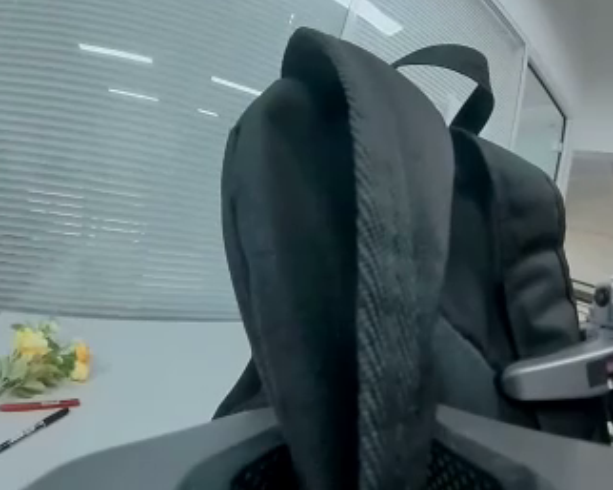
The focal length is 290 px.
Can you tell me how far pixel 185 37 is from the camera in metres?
0.639

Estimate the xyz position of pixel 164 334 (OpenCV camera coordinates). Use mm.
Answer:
(-360, 219, 681)

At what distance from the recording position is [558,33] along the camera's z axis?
1333 mm

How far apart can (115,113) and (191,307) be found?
539mm

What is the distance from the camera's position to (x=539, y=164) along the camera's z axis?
1614 mm

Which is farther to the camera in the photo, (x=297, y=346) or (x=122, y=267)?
(x=122, y=267)

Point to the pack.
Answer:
(505, 273)

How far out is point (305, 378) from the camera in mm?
75

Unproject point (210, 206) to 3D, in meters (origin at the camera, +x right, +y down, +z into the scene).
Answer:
(-0.259, -0.103, 0.769)

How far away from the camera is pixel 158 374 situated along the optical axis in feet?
1.725

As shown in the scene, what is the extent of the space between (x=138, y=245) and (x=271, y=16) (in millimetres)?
715

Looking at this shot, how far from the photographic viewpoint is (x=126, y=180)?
667 millimetres

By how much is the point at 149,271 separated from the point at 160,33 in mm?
605

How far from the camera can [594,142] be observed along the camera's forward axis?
5.040 feet

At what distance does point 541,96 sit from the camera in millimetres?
1467

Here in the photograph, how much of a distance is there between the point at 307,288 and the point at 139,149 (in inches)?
29.86

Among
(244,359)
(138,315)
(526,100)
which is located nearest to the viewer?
(244,359)

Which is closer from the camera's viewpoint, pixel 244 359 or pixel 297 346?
pixel 297 346
